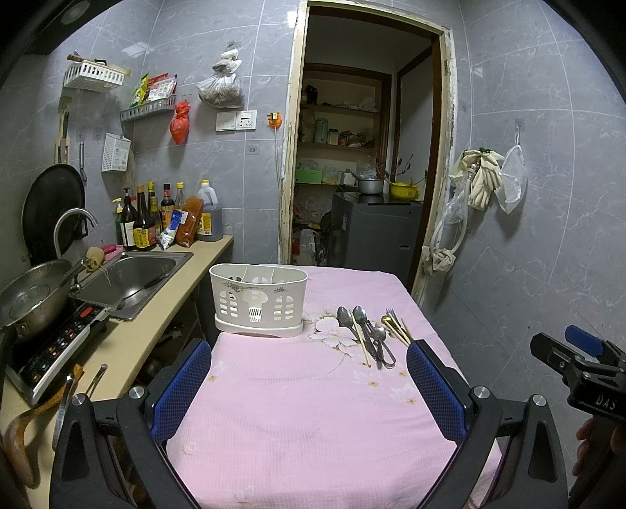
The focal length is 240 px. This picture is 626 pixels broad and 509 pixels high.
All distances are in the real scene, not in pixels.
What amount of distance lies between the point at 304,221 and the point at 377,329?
5.691ft

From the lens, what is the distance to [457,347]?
0.967 m

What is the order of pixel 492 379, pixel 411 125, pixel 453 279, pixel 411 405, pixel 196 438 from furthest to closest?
pixel 411 125
pixel 453 279
pixel 492 379
pixel 411 405
pixel 196 438

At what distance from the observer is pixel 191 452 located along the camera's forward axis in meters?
0.226

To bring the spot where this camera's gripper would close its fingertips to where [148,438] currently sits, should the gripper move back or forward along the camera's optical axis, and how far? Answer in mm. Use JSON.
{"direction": "back", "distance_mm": 87}

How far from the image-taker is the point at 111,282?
67.7 centimetres

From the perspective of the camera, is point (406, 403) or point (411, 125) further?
point (411, 125)

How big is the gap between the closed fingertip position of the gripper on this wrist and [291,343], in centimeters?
35.5

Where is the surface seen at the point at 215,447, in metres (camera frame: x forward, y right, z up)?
(0.244, -0.126, -0.235)

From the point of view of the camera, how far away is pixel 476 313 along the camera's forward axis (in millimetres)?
862

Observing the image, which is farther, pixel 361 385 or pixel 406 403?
pixel 361 385

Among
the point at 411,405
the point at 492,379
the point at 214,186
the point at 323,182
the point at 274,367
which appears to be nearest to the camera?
the point at 411,405

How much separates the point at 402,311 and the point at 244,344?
1.329 ft

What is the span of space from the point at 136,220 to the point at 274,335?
0.756 m

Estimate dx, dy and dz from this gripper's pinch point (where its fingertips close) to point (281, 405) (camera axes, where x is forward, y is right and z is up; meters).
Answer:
(0.197, -0.042, -0.168)

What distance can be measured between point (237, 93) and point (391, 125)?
1.653m

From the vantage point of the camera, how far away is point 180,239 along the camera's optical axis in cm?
86.6

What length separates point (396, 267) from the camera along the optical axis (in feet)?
5.120

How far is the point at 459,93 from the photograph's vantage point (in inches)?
28.92

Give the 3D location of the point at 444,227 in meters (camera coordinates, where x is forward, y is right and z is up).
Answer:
(1.026, 0.655, 0.221)

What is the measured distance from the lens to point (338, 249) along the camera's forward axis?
1.675 metres

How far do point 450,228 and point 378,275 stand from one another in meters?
0.548

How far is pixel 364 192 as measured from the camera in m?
1.643

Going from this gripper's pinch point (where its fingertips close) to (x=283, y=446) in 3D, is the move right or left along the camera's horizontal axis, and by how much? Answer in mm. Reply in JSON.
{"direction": "left", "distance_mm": 34}

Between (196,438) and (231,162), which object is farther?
(231,162)

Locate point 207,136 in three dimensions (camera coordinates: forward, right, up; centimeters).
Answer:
(83.6, -43.2, 57.5)

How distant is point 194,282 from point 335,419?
1.737 feet
